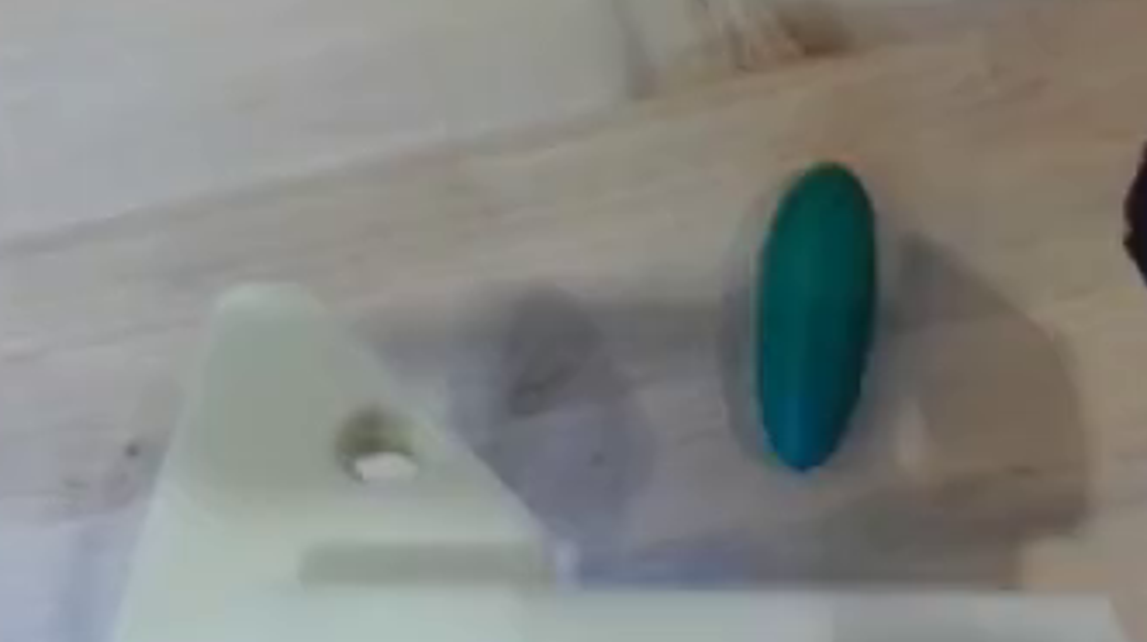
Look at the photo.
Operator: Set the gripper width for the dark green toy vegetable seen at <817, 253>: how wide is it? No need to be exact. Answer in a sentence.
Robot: The dark green toy vegetable seen at <817, 253> is approximately 3 cm in width.
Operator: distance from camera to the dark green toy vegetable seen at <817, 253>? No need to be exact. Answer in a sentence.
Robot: The dark green toy vegetable seen at <817, 253> appears at a camera distance of 36 cm.
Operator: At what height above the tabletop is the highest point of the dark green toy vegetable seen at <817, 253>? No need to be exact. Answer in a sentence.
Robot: The top of the dark green toy vegetable seen at <817, 253> is 3 cm above the tabletop.
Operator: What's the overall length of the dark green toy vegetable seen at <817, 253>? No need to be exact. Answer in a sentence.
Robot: The estimated length of the dark green toy vegetable seen at <817, 253> is 9 cm.
